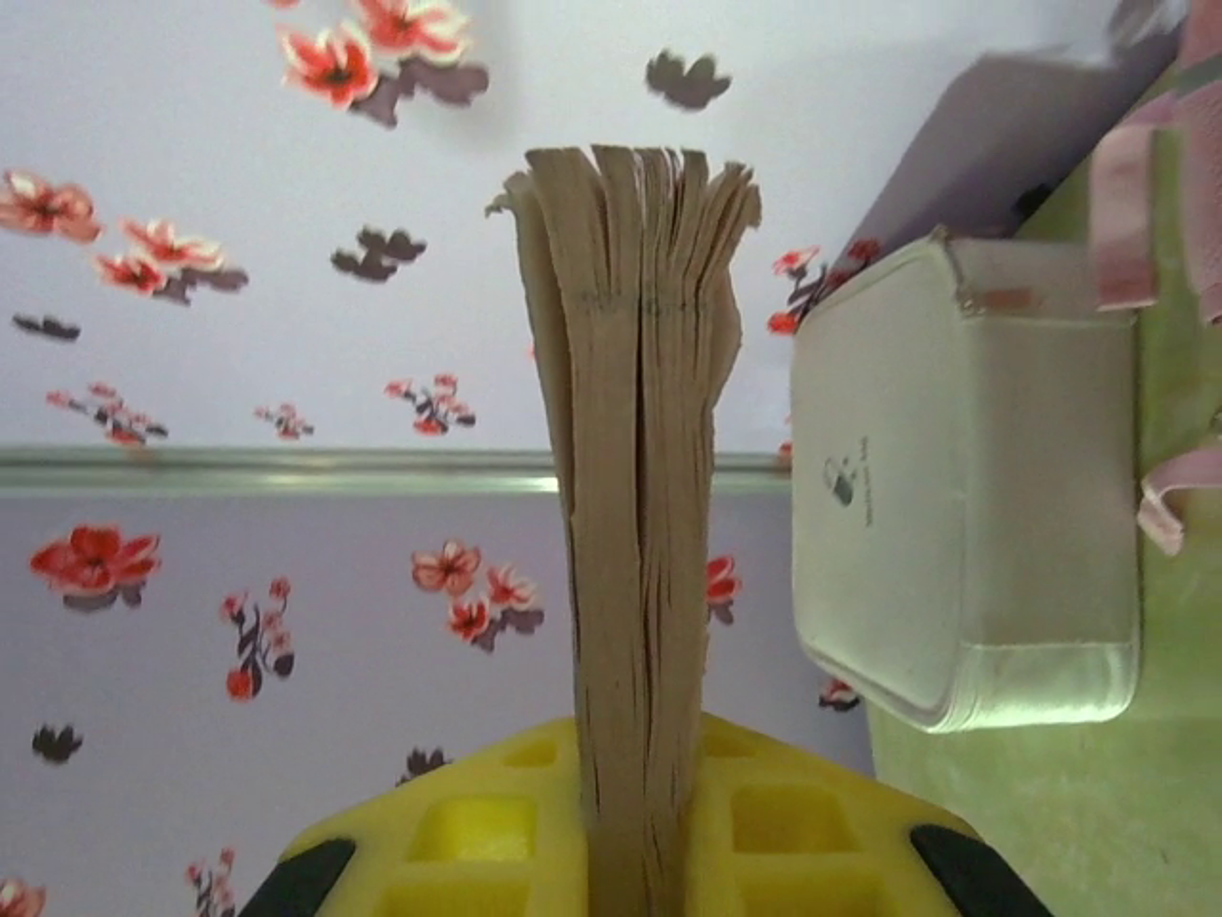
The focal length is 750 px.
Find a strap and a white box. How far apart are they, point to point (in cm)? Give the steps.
Strap: pixel (1194, 469), depth: about 31.9 cm
White box: pixel (965, 482), depth: about 35.1 cm
Difference in the image plane: about 8.6 cm
Depth difference = 35.1 - 31.9 = 3.2 cm
Distance = sqrt(difference in the image plane^2 + depth difference^2) = sqrt(8.6^2 + 3.2^2) = 9.2 cm
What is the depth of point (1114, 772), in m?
0.370
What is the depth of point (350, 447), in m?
0.753
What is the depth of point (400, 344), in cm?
58.4
